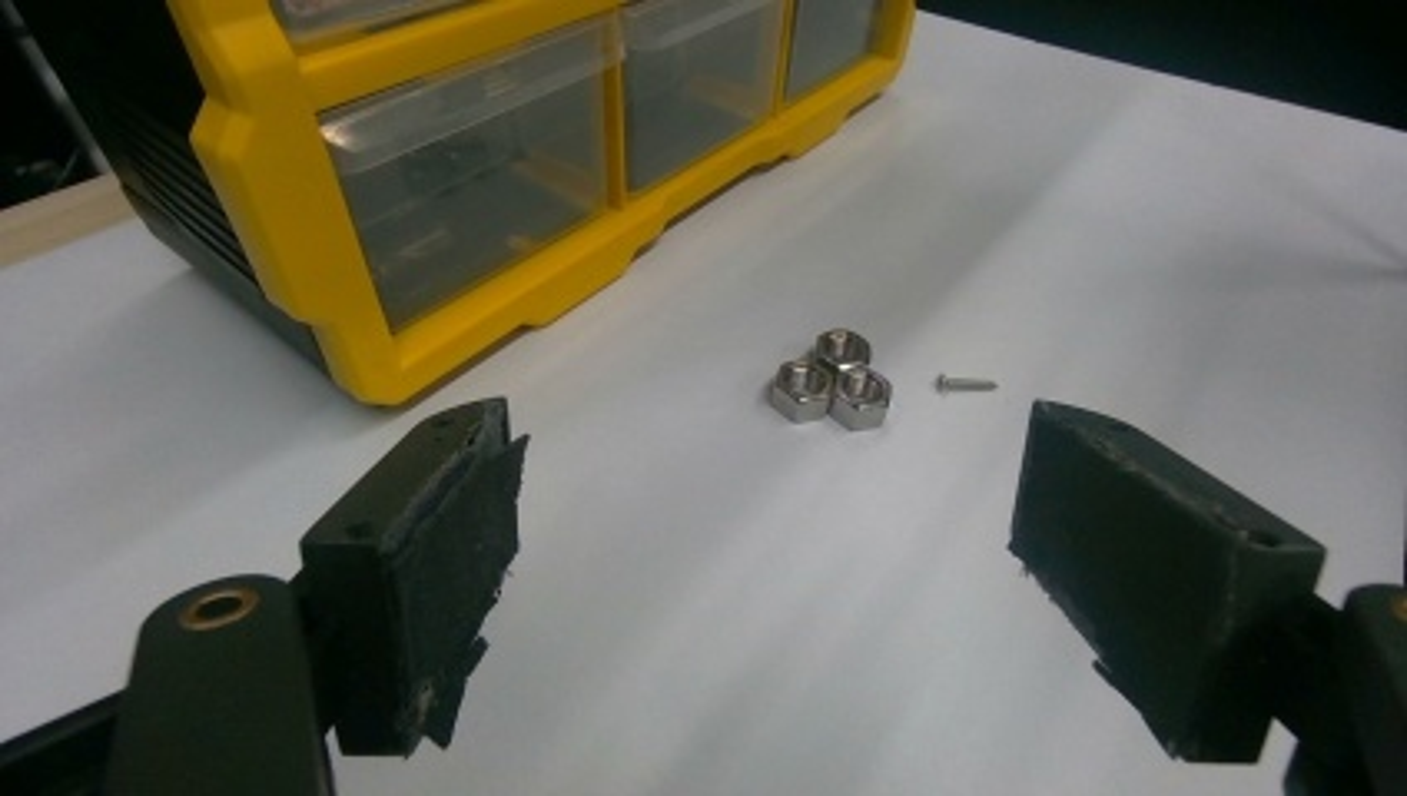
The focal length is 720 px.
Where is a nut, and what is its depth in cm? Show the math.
Pixel: (804, 383)
Edge pixels: (771, 393), (831, 393)
Span in pixels = 831 − 771 = 60 px
Real span ≈ 2.2 cm
Distance = focal length × real span ÷ span in pixels = 720 × 2.2 ÷ 60 = 26.4 cm
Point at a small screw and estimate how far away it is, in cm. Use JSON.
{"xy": [950, 386], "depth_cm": 28.3}
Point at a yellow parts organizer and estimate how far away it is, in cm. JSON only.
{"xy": [456, 150], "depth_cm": 23.5}
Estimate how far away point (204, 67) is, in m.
0.17
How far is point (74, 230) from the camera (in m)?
0.33
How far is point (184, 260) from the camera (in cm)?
31.2
